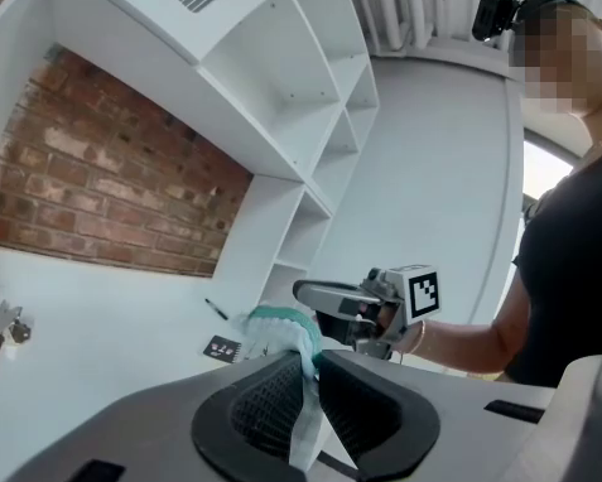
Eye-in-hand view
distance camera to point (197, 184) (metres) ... 0.603
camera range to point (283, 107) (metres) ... 0.672
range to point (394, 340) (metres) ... 0.207
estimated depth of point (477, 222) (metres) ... 0.685
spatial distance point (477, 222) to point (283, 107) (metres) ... 0.971
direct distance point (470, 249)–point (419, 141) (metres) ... 0.605
